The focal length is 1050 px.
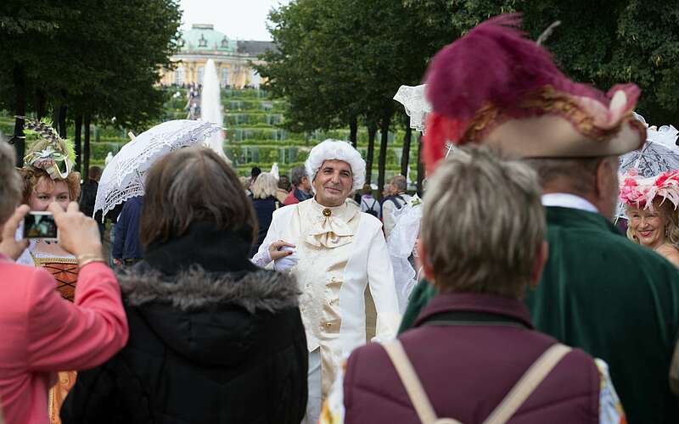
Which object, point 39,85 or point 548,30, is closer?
point 548,30

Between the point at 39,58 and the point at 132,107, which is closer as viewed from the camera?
the point at 39,58

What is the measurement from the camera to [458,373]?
227 centimetres

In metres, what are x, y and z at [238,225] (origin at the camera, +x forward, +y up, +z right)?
(3.39, -0.04, -0.32)

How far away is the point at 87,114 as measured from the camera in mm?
32812

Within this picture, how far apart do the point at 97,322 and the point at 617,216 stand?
5293 mm

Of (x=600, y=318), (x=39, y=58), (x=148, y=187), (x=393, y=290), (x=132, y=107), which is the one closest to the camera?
(x=600, y=318)

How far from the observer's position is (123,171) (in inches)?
308

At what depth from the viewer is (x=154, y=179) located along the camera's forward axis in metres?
3.37

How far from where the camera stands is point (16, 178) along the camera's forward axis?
9.91 feet

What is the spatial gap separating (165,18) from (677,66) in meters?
22.8

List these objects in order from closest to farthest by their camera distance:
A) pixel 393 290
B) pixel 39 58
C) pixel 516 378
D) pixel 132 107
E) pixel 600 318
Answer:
pixel 516 378
pixel 600 318
pixel 393 290
pixel 39 58
pixel 132 107

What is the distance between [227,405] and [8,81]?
24766 millimetres

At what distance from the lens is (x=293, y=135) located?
74.9 m

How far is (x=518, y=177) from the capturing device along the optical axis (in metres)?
2.37

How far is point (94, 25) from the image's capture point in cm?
2234

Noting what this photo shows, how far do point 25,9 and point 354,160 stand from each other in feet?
50.0

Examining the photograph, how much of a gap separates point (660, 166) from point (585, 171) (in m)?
4.99

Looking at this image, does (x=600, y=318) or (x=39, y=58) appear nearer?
(x=600, y=318)

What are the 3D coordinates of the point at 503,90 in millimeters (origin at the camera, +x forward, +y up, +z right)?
(2752, 318, 429)

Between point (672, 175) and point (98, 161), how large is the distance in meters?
64.0

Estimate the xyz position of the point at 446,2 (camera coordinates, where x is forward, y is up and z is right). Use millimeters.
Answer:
(19688, 3913, 1992)

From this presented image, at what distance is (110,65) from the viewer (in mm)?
25719
